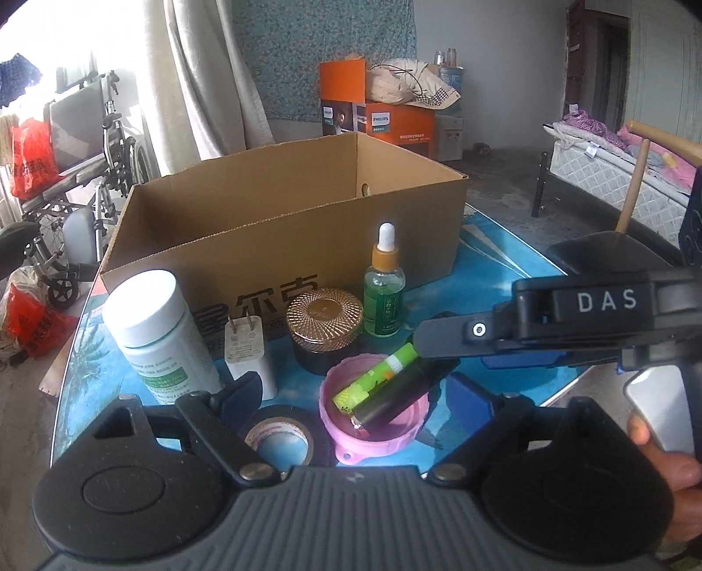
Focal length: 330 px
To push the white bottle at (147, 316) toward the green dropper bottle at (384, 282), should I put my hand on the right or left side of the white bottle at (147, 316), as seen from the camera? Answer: left
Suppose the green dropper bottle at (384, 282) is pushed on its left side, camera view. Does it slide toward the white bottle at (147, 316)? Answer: no
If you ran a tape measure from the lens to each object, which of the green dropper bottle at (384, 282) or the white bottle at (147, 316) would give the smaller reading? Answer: the white bottle
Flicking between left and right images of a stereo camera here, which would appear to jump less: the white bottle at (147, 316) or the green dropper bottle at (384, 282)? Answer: the green dropper bottle
